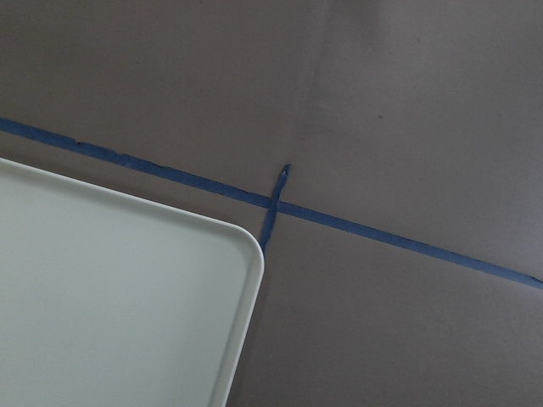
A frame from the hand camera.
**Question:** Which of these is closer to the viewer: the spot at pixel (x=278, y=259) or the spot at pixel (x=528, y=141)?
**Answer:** The spot at pixel (x=278, y=259).

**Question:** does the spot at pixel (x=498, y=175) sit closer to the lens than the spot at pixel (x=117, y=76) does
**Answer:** no

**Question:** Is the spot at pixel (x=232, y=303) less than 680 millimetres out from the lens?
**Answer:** yes

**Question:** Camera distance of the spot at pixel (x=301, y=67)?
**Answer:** Maybe 361 millimetres.

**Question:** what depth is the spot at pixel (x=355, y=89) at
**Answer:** Roughly 374 millimetres.

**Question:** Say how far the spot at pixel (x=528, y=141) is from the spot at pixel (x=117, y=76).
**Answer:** Just about 414 millimetres.

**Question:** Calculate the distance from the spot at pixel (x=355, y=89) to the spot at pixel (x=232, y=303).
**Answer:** It comes to 226 millimetres.

